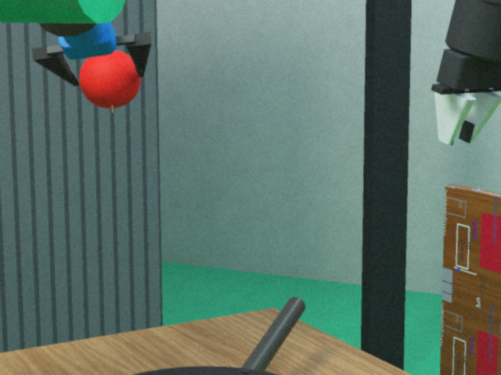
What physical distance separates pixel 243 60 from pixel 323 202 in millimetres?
626

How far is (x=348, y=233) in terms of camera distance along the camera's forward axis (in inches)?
157.81

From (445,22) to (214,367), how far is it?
2.848 metres

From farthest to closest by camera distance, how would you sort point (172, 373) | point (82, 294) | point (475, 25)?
point (82, 294) > point (172, 373) > point (475, 25)

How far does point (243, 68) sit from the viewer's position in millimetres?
4091

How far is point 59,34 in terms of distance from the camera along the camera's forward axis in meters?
1.135

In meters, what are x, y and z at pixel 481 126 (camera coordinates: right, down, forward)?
(0.208, -0.055, 0.960)

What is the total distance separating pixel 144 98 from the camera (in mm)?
2269

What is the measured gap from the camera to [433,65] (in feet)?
12.352

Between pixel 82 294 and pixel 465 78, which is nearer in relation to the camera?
pixel 465 78

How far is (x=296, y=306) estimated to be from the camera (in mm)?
1196

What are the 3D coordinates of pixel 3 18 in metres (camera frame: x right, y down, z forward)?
(-0.254, -0.174, 1.094)

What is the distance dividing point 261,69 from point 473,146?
859mm

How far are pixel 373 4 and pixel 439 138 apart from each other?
188.3 centimetres

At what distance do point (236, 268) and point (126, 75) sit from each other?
9.668ft

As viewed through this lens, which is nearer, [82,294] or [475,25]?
[475,25]

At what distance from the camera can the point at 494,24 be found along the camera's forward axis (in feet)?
2.935

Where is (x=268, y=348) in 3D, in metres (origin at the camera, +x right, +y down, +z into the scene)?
(0.019, 0.169, 1.111)

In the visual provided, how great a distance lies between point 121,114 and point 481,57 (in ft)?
4.669

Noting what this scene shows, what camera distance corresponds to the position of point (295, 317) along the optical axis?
118.3 cm

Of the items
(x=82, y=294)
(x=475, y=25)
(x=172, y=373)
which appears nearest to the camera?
(x=475, y=25)

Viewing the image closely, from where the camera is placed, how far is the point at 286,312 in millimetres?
1179

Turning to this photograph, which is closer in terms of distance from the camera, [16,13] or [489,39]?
[489,39]
